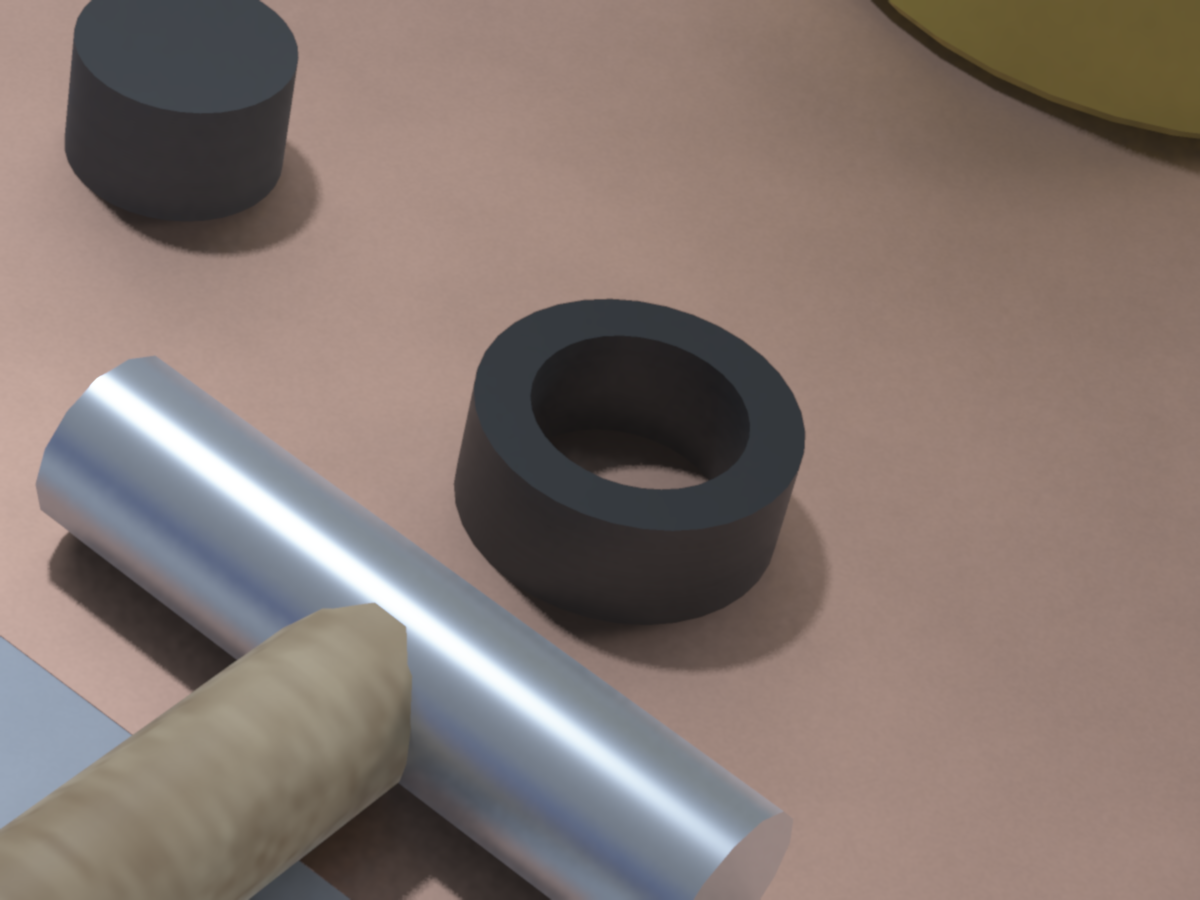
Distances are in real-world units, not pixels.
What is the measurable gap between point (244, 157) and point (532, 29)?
77 millimetres

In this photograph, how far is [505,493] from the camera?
1.514 feet

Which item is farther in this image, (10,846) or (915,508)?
(915,508)

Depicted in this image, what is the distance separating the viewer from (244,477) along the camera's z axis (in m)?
0.44

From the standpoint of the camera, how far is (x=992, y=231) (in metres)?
0.55

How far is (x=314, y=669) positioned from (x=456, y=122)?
0.15 metres

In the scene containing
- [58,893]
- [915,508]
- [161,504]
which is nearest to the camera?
[58,893]

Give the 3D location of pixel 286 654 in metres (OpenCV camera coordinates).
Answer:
(-0.040, 0.026, 0.418)

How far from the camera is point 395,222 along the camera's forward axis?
52.3 cm

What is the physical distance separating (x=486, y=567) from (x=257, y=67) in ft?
0.30

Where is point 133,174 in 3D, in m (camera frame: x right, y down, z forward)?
(-0.072, -0.042, 0.508)

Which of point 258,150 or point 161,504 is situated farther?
point 258,150

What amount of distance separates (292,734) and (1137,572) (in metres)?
0.15

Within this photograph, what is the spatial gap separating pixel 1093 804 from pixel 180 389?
13.8 centimetres

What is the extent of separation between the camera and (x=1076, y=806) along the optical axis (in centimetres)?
45.7

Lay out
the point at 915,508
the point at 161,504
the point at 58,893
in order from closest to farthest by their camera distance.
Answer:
the point at 58,893, the point at 161,504, the point at 915,508

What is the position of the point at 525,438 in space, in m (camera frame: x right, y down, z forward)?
(-0.010, -0.002, 0.463)

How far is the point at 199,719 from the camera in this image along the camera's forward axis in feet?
1.33

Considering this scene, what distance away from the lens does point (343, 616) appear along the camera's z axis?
1.391 ft

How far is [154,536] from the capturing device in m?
0.44

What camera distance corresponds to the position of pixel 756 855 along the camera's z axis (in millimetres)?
416

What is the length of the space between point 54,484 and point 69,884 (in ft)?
0.25
